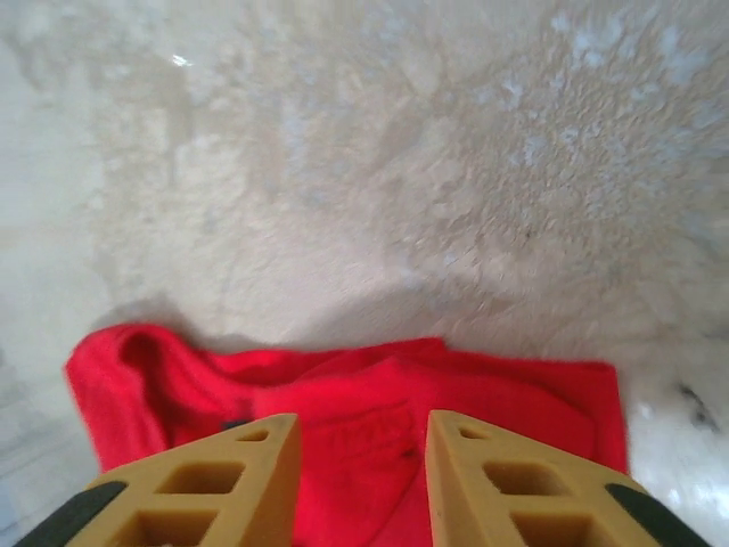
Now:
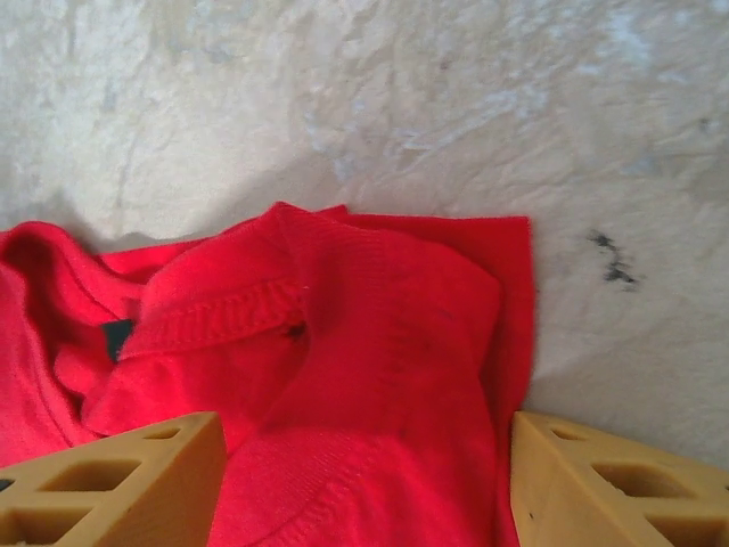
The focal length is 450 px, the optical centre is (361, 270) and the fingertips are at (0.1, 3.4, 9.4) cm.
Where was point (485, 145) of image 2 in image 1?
[571, 303]
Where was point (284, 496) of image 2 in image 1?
out of view
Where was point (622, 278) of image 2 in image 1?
[708, 424]
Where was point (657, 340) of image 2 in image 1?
out of view
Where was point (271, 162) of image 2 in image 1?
[367, 293]
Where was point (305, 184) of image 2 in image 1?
[401, 315]
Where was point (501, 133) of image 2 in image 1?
[586, 295]
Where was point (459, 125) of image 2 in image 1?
[546, 285]
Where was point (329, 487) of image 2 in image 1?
out of view
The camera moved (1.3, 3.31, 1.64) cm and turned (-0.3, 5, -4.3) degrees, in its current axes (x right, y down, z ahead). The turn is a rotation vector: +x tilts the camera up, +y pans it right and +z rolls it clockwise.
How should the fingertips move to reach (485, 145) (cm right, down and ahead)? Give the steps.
Same point in image 1: (571, 303)
Lens distortion: small
Without the rotation = (571, 303) rotated by (0.3, -5, 4.3) degrees = (522, 313)
Shift in y = 313 - 145 = 168 px
Pixels from centre = 313 - 270 = 43 px
Depth = (focal length * move down - pixels from centre * move ahead) / shift = (450 * 3.31 - 43 * 1.64) / 168 = (1489.5 - 70.52) / 168 = 1418.98 / 168 = 8.4 cm
Right of the camera = (x - centre x) * depth / focal length = (485 - 361) * 8.4 / 450 = 2.3 cm
Down from the camera = (y - centre y) * depth / focal length = (145 - 270) * 8.4 / 450 = -2.3 cm
Offset = (right, down, depth) - fingertips = (2.3, -2.3, 8.4) - (0.1, 3.4, 9.4) = (2.2, -5.7, -1.0) cm
Would closing now pinch that exact spot? no
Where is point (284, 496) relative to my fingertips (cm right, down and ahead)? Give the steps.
Same point in image 1: out of view, so can't triangulate
Depth ≈ 9.4 cm
Right of the camera = (x - centre x) * depth / focal length = (284 - 361) * 9.4 / 450 = -1.6 cm
Down from the camera = (y - centre y) * depth / focal length = (496 - 270) * 9.4 / 450 = 4.7 cm
Offset = (right, down, depth) - fingertips = (-1.6, 4.7, 9.4) - (0.1, 3.4, 9.4) = (-1.7, 1.3, 0.0) cm
Would closing now pinch that exact spot? maybe
